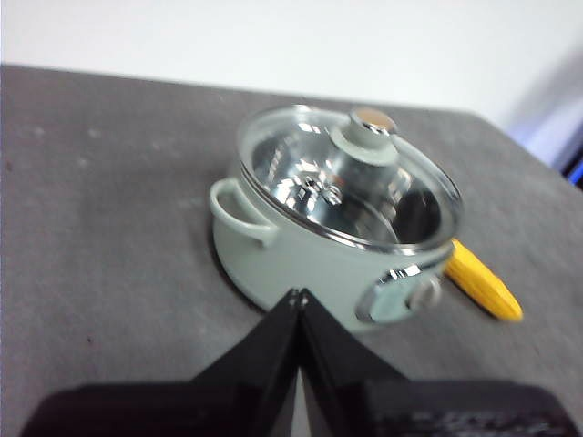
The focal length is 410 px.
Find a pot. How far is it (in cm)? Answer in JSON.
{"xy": [302, 228], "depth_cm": 33.2}
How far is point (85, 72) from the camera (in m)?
0.698
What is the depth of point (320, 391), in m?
0.091
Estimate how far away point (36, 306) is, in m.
0.360
